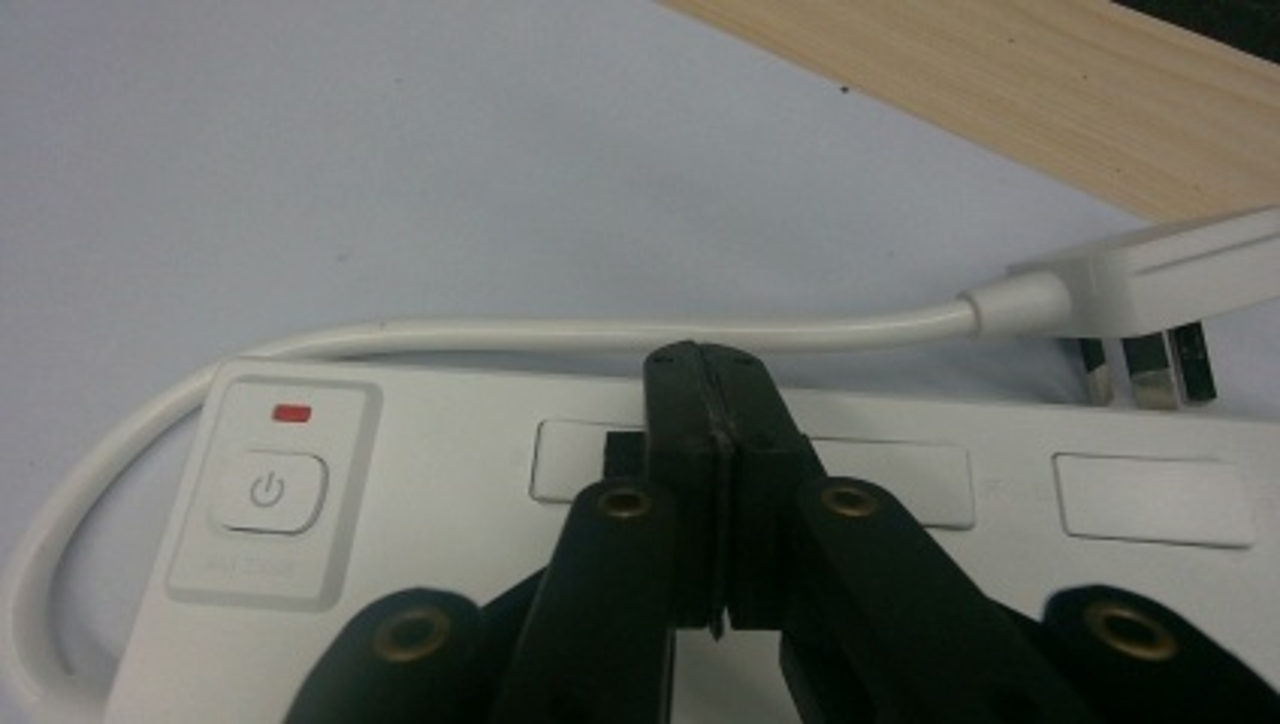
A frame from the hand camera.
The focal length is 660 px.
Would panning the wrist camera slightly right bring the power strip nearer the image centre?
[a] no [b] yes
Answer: a
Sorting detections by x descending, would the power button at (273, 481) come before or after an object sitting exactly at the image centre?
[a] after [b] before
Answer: a
